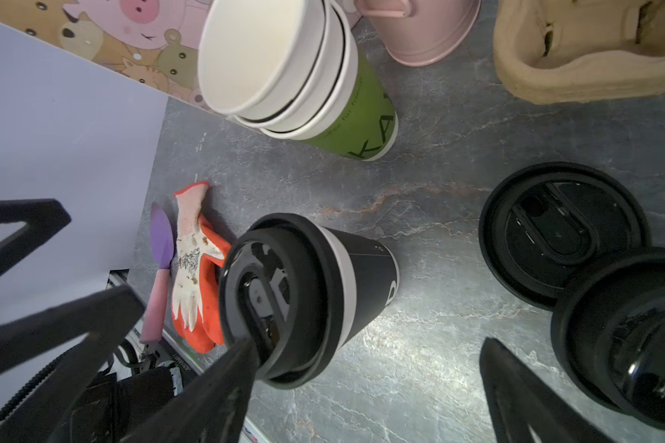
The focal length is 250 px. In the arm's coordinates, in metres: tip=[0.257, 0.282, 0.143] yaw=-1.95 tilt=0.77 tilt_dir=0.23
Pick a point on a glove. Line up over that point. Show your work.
Glove: pixel (203, 249)
Going straight down, the gripper lands at: (445, 298)
Offset right in the image ≈ -0.310 m
Offset up in the image ≈ 0.034 m
Image right, in the arm's axes = (cos(yaw), sin(yaw)) = (cos(-1.95), sin(-1.95)) = (-0.370, -0.929)
Image up, in the arm's axes = (-sin(yaw), cos(yaw)) = (0.929, -0.370)
Move = offset right * image right + offset up * image up = -0.310 * (-0.370, -0.929) + 0.034 * (0.929, -0.370) = (0.146, 0.275) m
Goal = tip + move = (0.257, 0.282) + (0.146, 0.275) = (0.403, 0.557) m
Distance to move = sqrt(0.146^2 + 0.275^2) = 0.311 m
Already lined up (within 0.02 m)? 0.311 >= 0.02, so no
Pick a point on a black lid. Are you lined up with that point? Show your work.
Black lid: pixel (561, 215)
Going straight down, the gripper lands at: (445, 298)
Offset right in the image ≈ 0.077 m
Offset up in the image ≈ 0.058 m
Image right, in the arm's axes = (cos(yaw), sin(yaw)) = (cos(-1.95), sin(-1.95)) = (-0.370, -0.929)
Image up, in the arm's axes = (-sin(yaw), cos(yaw)) = (0.929, -0.370)
Move = offset right * image right + offset up * image up = 0.077 * (-0.370, -0.929) + 0.058 * (0.929, -0.370) = (0.025, -0.093) m
Goal = tip + move = (0.257, 0.282) + (0.025, -0.093) = (0.282, 0.189) m
Distance to move = sqrt(0.025^2 + (-0.093)^2) = 0.096 m
Lined up (within 0.02 m)? 0.096 >= 0.02, so no
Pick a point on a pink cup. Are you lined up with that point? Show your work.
Pink cup: pixel (422, 21)
Going straight down, the gripper lands at: (445, 298)
Offset right in the image ≈ 0.001 m
Offset up in the image ≈ 0.194 m
Image right, in the arm's axes = (cos(yaw), sin(yaw)) = (cos(-1.95), sin(-1.95)) = (-0.370, -0.929)
Image up, in the arm's axes = (-sin(yaw), cos(yaw)) = (0.929, -0.370)
Move = offset right * image right + offset up * image up = 0.001 * (-0.370, -0.929) + 0.194 * (0.929, -0.370) = (0.180, -0.073) m
Goal = tip + move = (0.257, 0.282) + (0.180, -0.073) = (0.437, 0.209) m
Distance to move = sqrt(0.180^2 + (-0.073)^2) = 0.194 m
Lined up (within 0.02 m)? 0.194 >= 0.02, so no
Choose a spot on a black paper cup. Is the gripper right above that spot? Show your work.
Black paper cup: pixel (309, 279)
Going straight down, the gripper lands at: (445, 298)
Offset right in the image ≈ -0.033 m
Offset up in the image ≈ 0.023 m
Image right, in the arm's axes = (cos(yaw), sin(yaw)) = (cos(-1.95), sin(-1.95)) = (-0.370, -0.929)
Image up, in the arm's axes = (-sin(yaw), cos(yaw)) = (0.929, -0.370)
Move = offset right * image right + offset up * image up = -0.033 * (-0.370, -0.929) + 0.023 * (0.929, -0.370) = (0.034, 0.022) m
Goal = tip + move = (0.257, 0.282) + (0.034, 0.022) = (0.291, 0.304) m
Distance to move = sqrt(0.034^2 + 0.022^2) = 0.040 m
Lined up (within 0.02 m)? 0.040 >= 0.02, so no
